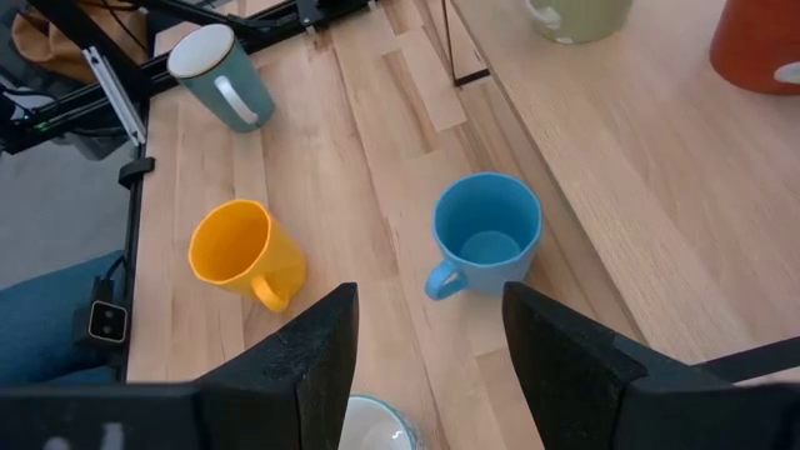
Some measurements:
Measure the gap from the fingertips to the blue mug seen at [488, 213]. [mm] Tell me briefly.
approx 292 millimetres
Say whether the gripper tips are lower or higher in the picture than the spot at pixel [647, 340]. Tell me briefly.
The gripper tips are higher in the picture.
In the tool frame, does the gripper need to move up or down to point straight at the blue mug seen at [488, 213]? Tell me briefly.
It's down.
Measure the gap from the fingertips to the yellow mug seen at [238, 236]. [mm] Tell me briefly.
approx 368 millimetres
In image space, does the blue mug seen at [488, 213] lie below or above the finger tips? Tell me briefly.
In the photo, the blue mug seen at [488, 213] is above the finger tips.
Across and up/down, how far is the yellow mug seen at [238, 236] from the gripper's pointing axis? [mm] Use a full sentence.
It's 179 millimetres to the left and 103 millimetres down in the gripper's frame.
